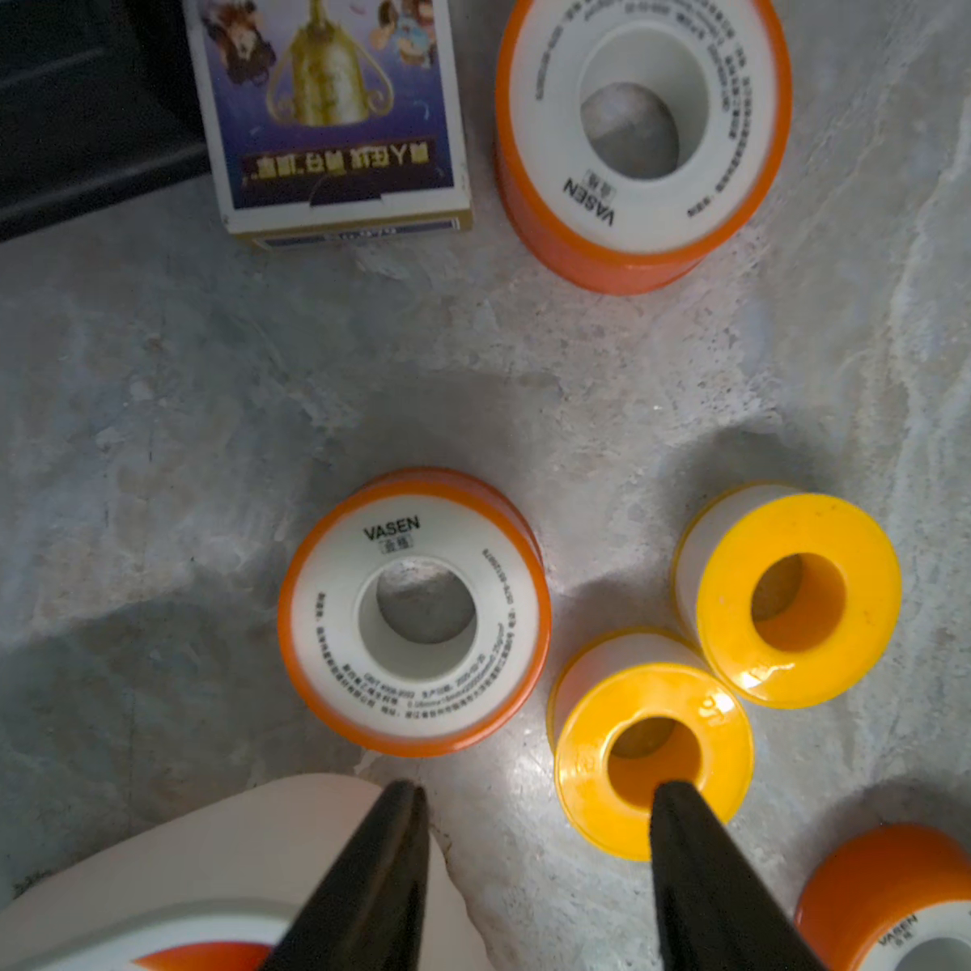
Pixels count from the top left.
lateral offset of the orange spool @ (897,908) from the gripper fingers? 110 millimeters right, approximately.
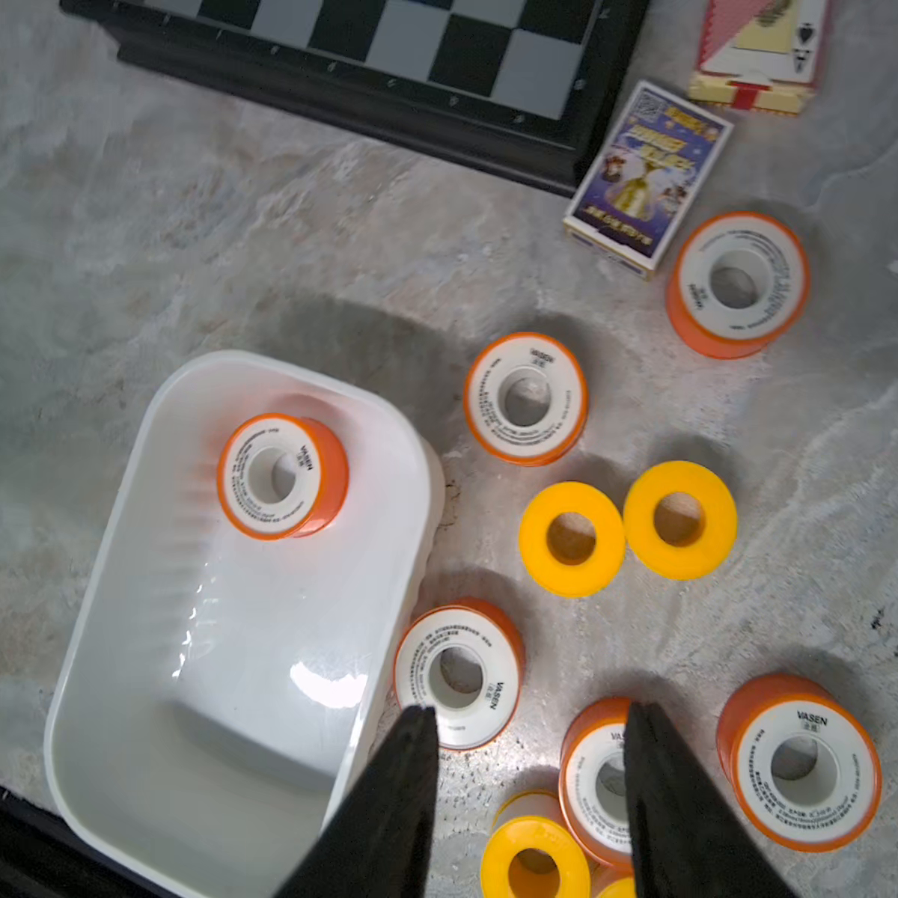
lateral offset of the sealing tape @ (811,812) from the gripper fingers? 143 millimeters right, approximately.
